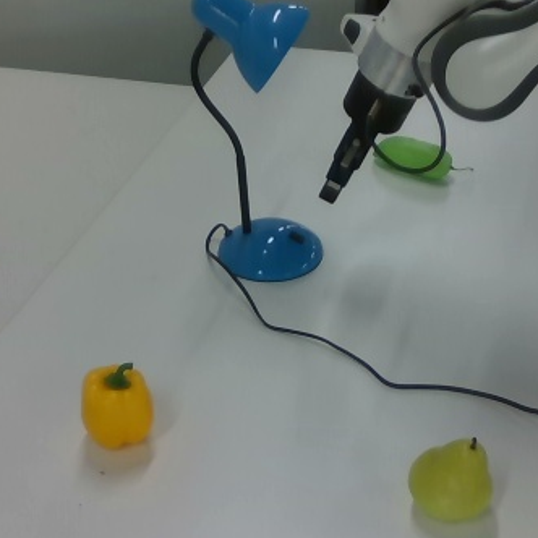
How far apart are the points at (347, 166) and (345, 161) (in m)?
0.006
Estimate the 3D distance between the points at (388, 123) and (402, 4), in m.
0.140
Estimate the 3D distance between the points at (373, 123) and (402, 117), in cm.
3.4
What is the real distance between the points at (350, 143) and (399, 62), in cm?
11.8
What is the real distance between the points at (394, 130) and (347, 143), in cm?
5.5
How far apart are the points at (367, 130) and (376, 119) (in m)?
0.018
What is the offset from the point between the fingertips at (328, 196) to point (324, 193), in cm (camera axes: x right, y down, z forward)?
-0.6, -0.2, -1.7
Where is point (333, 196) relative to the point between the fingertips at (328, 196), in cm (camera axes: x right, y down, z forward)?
0.4, 0.2, -1.9
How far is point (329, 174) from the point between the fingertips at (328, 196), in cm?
6.6
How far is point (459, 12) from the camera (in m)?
1.013
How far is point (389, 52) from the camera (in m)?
1.053
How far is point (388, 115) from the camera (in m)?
1.105
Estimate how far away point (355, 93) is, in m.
1.110
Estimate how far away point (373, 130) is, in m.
1.119
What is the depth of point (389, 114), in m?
1.104
